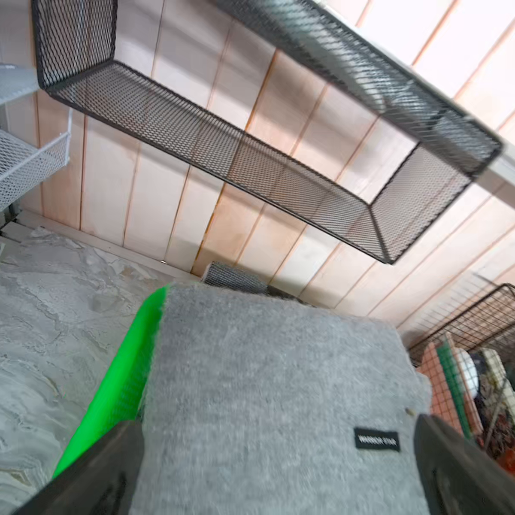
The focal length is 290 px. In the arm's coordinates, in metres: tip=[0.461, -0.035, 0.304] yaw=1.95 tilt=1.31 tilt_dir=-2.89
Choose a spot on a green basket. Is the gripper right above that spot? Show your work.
Green basket: at (118, 398)
Where the gripper would land: (172, 508)
Error right in the image ≈ -0.059 m
Error up in the image ≈ 0.074 m
Image right, in the arm's axes = (cos(yaw), sin(yaw)) = (cos(1.95), sin(1.95)) = (-0.370, 0.929)
Image up, in the arm's axes = (-sin(yaw), cos(yaw)) = (-0.929, -0.370)
Move = error right * image right + error up * image up = -0.059 * (-0.370, 0.929) + 0.074 * (-0.929, -0.370) = (-0.047, -0.082) m
Goal = tip + move = (0.461, -0.035) + (-0.047, -0.082) = (0.414, -0.117) m
Distance to move = sqrt((-0.047)^2 + (-0.082)^2) = 0.095 m
Lined up (within 0.02 m)? 0.095 >= 0.02, so no
